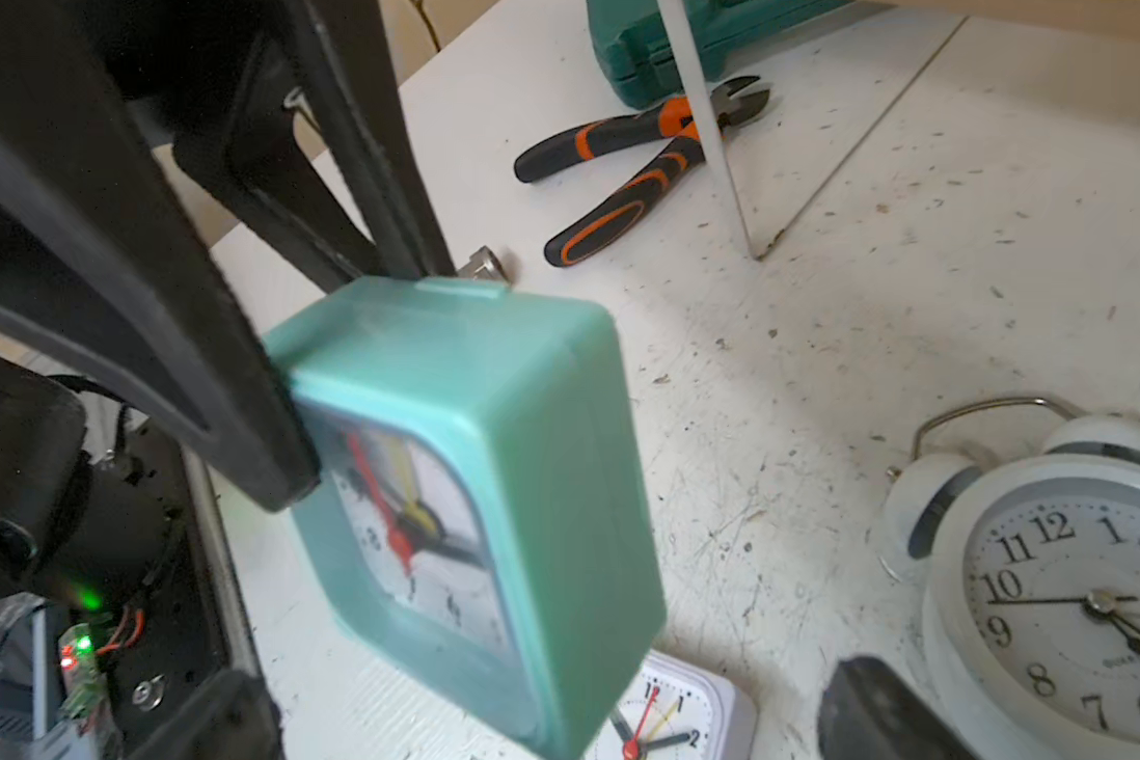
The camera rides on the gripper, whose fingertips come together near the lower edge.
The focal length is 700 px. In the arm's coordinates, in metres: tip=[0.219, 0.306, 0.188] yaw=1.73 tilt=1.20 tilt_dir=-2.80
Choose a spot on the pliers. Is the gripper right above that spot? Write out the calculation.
Pliers: pixel (613, 134)
Going straight down, the gripper lands at: (540, 712)
Offset right in the picture ≈ -0.022 m (measured in the arm's xy plane; from this camera angle, the point appears right of the landing spot)
Offset up in the picture ≈ 0.322 m
Picture right, in the arm's axes = (cos(yaw), sin(yaw)) = (cos(1.73), sin(1.73)) = (-0.159, 0.987)
Picture up, in the arm's axes = (-sin(yaw), cos(yaw)) = (-0.987, -0.159)
Move = offset right × picture right + offset up × picture up = -0.022 × (-0.159, 0.987) + 0.322 × (-0.987, -0.159) = (-0.314, -0.073) m
Target = tip + move = (0.219, 0.306) + (-0.314, -0.073) = (-0.095, 0.233) m
Length of the move = √((-0.314)² + (-0.073)²) = 0.322 m
Lined up (within 0.02 m)? 0.322 ≥ 0.02, so no
